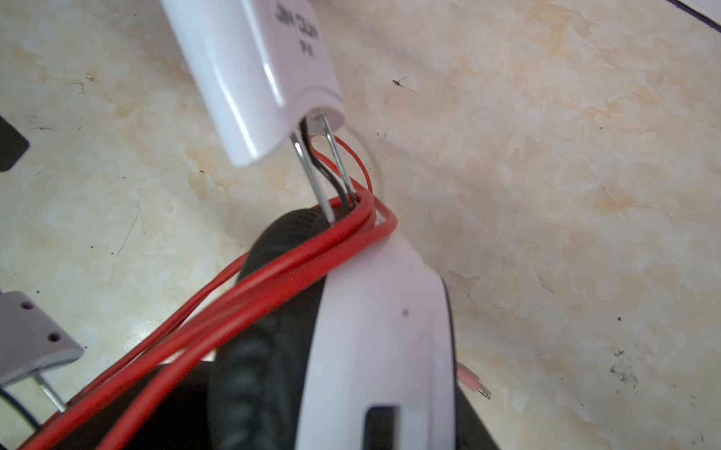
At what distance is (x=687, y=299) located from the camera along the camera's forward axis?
27.9 cm

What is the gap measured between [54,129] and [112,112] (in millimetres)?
50

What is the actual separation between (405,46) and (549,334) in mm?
300

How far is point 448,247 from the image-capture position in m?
0.272

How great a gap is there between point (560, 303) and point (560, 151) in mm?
143

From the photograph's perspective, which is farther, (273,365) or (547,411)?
(547,411)

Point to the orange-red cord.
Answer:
[286, 275]

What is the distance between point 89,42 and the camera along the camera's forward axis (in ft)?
0.930

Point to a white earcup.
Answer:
[377, 320]

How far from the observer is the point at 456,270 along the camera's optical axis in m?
0.270

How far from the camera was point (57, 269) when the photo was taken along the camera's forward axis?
0.821 feet

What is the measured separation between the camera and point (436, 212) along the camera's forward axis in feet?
0.909

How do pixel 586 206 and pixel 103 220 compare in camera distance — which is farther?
pixel 586 206

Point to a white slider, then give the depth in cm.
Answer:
(250, 57), 5.8 cm

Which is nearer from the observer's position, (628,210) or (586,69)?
(628,210)

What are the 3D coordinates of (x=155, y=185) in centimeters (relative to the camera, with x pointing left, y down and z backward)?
(18.3, -3.4, -26.6)

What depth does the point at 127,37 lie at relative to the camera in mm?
287

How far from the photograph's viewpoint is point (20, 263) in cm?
24.9

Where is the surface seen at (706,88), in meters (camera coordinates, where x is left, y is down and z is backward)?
(-0.399, -0.148, -0.321)

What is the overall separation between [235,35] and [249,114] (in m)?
0.014
